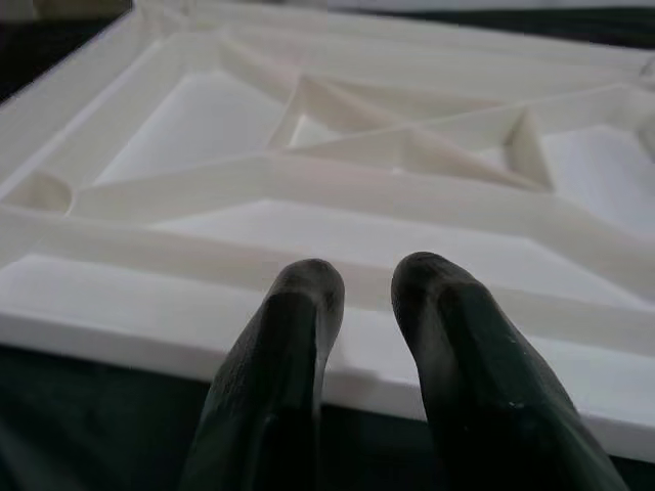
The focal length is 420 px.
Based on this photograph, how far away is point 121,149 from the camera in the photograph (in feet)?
0.718

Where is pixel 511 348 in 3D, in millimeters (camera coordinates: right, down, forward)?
(27, 16, 63)

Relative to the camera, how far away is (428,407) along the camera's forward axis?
7.5 centimetres

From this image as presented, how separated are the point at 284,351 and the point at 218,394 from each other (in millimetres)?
11

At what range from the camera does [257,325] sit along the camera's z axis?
0.227 ft

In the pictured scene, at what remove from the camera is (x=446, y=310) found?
0.233 ft

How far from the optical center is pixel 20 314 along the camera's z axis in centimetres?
14.9

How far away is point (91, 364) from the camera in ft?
0.510

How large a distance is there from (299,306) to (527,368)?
37mm

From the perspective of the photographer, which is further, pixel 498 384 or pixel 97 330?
pixel 97 330

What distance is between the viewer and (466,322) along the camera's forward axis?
0.067m

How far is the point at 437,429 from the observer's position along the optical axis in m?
0.071

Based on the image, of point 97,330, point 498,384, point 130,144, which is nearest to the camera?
point 498,384

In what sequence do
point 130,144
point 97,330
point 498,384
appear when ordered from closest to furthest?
point 498,384
point 97,330
point 130,144

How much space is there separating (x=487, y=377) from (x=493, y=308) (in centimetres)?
1.6

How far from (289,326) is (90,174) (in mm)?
173

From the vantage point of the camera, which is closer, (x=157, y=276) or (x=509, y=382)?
(x=509, y=382)

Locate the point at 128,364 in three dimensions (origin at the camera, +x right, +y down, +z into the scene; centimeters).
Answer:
(-7.5, 4.4, 15.4)

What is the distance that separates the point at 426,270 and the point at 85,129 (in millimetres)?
187

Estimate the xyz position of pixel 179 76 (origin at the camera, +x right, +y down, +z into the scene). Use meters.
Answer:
(-0.097, -0.108, 0.266)

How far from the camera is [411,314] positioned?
0.278 feet

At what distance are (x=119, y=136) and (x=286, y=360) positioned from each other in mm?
204
